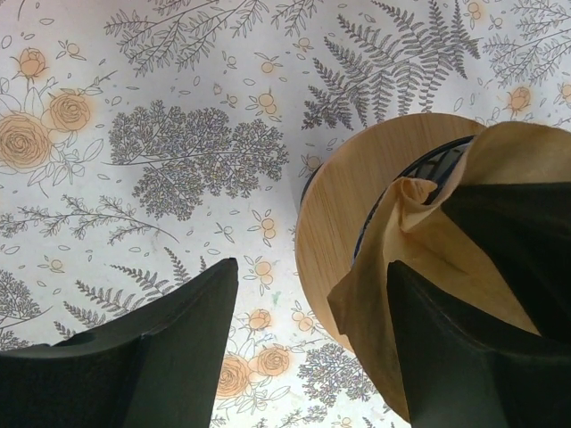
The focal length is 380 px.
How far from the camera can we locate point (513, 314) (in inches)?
5.14

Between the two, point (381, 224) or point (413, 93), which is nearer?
point (381, 224)

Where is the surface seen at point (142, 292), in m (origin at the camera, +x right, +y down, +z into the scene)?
(-0.112, 0.062, 0.312)

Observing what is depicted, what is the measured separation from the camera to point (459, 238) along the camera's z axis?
13.8 centimetres

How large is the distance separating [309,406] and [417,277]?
0.27 meters

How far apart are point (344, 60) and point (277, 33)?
0.06m

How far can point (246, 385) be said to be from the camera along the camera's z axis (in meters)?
0.33

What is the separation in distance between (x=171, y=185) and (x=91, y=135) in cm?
6.7

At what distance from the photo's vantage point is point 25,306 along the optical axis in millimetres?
309

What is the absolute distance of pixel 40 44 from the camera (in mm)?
283

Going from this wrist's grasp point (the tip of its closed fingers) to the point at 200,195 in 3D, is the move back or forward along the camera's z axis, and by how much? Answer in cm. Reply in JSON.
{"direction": "forward", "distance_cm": 15.5}

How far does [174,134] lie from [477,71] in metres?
0.25

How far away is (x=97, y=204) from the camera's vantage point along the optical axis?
301 millimetres

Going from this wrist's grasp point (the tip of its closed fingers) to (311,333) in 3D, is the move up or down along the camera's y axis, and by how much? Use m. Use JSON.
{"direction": "down", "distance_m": 0.081}

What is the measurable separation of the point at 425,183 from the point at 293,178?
0.19 meters

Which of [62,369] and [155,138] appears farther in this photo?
[155,138]

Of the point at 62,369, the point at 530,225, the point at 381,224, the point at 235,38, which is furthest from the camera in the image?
the point at 235,38

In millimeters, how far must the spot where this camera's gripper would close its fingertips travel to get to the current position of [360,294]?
32

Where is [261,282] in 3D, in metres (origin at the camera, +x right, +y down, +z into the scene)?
(-0.019, 0.056, 0.316)

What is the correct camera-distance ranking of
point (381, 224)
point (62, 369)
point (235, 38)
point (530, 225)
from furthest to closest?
point (235, 38), point (381, 224), point (530, 225), point (62, 369)

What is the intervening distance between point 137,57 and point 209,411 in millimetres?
258

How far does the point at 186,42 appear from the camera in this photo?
28.8 cm

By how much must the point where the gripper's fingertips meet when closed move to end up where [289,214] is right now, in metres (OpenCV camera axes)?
(-0.007, -0.020, 0.161)

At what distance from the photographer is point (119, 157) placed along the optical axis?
29.7cm

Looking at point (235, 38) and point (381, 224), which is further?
point (235, 38)

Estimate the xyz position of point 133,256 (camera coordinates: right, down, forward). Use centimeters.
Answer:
(-11.7, 3.3, 30.8)

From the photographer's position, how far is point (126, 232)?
30.5 cm
